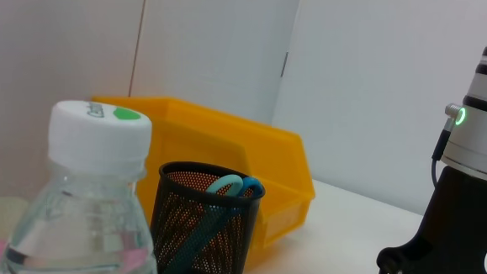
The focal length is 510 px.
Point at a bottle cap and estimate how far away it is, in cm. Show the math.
Pixel: (101, 139)
Opposite edges: (49, 132), (148, 145)
Span in the image = sqrt((148 - 49)^2 + (145 - 132)^2) = 100 px
True span ≈ 3.1 cm
Depth = focal length * true span / span in the image = 510 * 3.1 / 100 = 15.8 cm
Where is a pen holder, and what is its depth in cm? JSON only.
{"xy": [202, 230], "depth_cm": 36.4}
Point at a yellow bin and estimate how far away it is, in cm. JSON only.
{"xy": [190, 132], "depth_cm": 47.7}
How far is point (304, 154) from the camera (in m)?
0.563
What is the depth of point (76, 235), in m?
0.164
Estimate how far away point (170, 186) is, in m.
0.364
